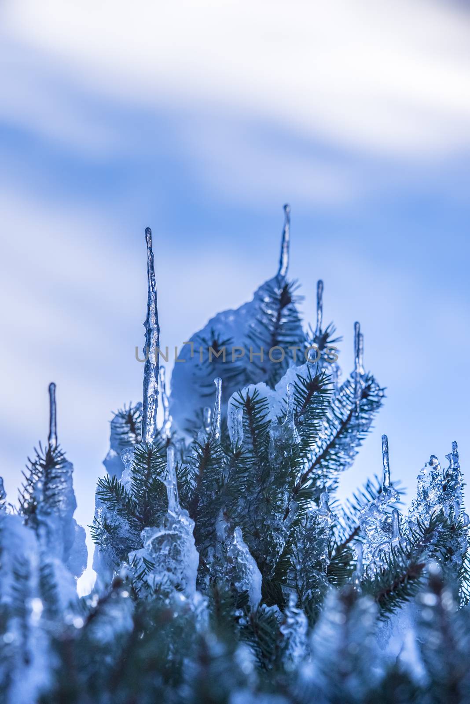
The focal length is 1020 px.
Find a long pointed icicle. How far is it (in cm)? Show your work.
Location: (150, 354)
Edges: (150, 229), (150, 443)
Apparent span = 443 − 229 = 214 px
Physical span ≈ 11.8 cm
Distance from the camera = focal length × physical span ÷ apparent span = 1020 × 11.8 ÷ 214 = 56.2 cm
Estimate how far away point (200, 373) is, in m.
0.71
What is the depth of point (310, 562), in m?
0.52
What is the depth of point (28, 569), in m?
0.41
